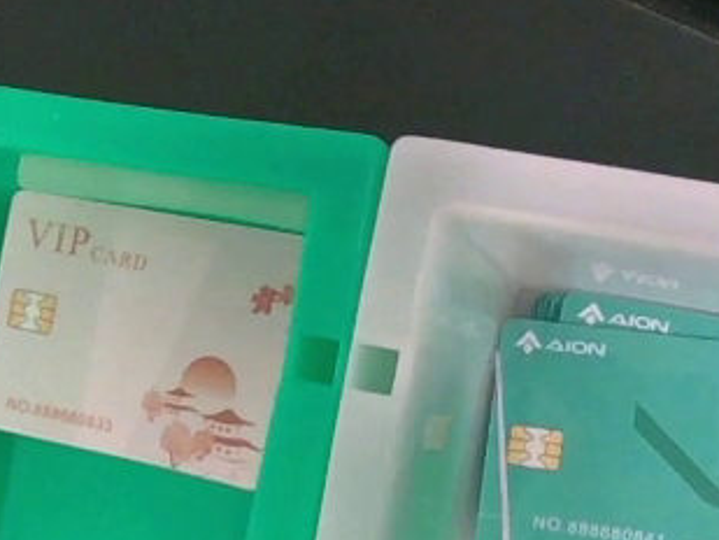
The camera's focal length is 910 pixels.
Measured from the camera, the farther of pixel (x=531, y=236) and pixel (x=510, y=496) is pixel (x=510, y=496).
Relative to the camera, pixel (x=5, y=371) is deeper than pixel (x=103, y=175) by 4.2 cm.
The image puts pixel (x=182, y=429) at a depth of 19.4 cm.
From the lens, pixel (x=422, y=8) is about 22.8 cm away.
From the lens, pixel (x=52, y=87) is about 25.8 cm away.
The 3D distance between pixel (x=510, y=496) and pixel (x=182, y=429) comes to 7.0 cm.
